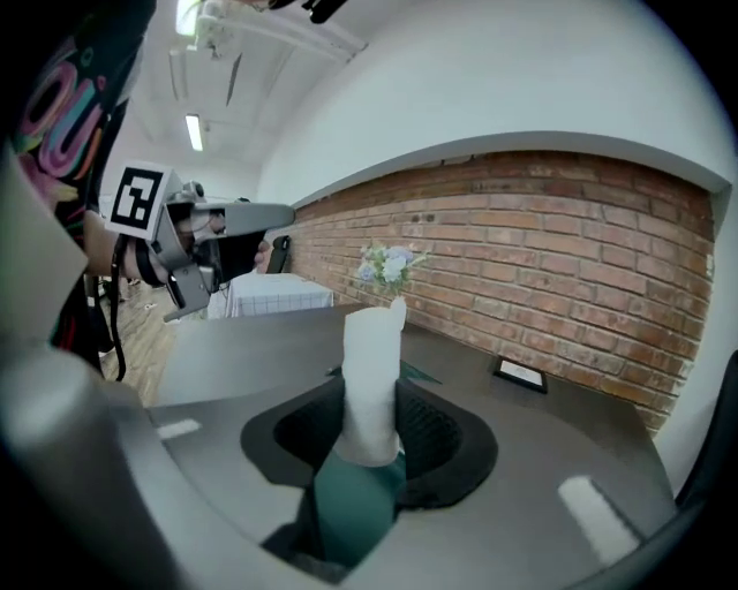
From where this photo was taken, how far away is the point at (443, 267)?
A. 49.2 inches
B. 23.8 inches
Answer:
B.
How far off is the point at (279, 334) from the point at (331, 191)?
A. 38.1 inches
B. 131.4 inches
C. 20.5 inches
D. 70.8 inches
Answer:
A.
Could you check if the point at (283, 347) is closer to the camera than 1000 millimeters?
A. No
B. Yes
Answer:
B.
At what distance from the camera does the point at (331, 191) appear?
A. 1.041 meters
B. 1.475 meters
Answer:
A.
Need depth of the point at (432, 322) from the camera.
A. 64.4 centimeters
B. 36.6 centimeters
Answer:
A.
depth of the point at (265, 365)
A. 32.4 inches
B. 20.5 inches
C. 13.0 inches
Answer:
C.
